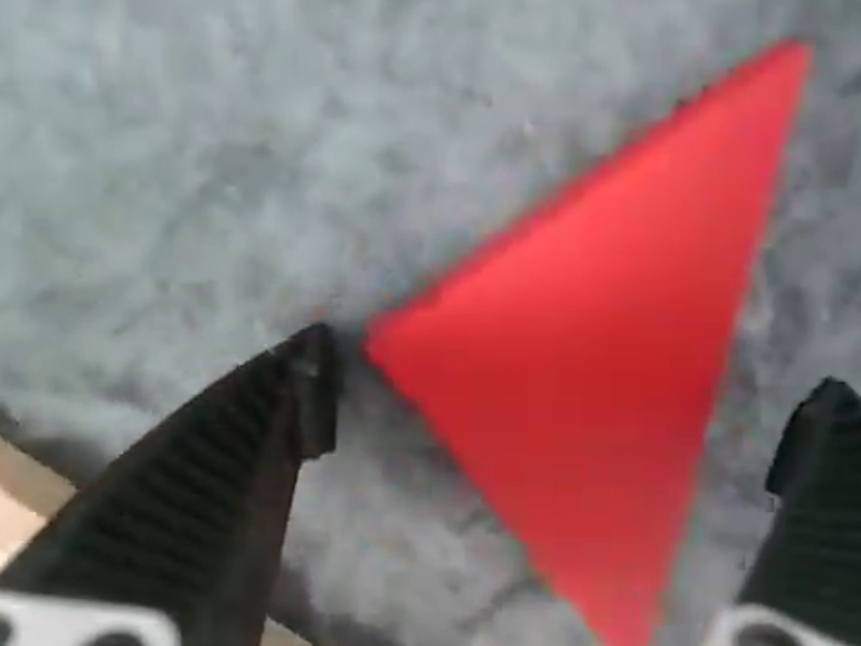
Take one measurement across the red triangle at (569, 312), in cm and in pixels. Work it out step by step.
True span ≈ 4.1 cm
Endpoints: (447, 279), (726, 355)
Span in pixels = sqrt((726 - 447)^2 + (355 - 279)^2) = 289 px
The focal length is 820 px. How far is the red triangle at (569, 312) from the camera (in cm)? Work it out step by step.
Depth = focal length * true span / span in pixels = 820 * 4.1 / 289 = 11.6 cm
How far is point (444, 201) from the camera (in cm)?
11.3
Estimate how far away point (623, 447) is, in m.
0.12
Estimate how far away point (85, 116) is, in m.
0.11
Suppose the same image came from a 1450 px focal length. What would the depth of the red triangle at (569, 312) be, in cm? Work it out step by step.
Depth = focal length * true span / span in pixels = 1450 * 4.1 / 289 = 20.6 cm
